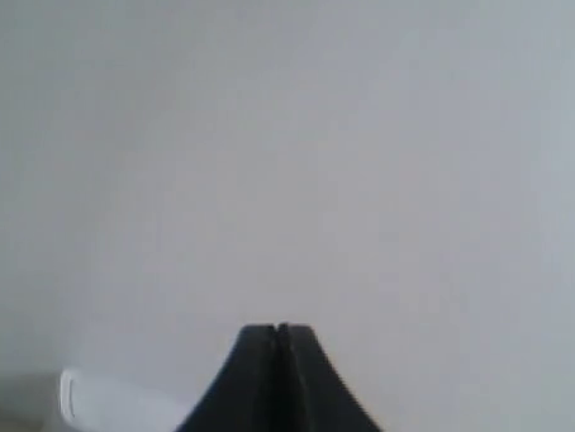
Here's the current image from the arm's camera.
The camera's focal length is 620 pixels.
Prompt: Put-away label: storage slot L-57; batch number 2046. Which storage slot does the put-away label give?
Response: Slot L-57

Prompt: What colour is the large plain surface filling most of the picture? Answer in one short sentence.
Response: It is a pale grey.

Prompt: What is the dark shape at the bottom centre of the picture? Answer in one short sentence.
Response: It is the gripper of the robot or hand-held tool.

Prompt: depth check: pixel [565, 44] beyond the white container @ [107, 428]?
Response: Yep.

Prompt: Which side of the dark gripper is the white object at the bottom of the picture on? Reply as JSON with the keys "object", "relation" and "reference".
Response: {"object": "white object", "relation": "left of", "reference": "dark gripper"}

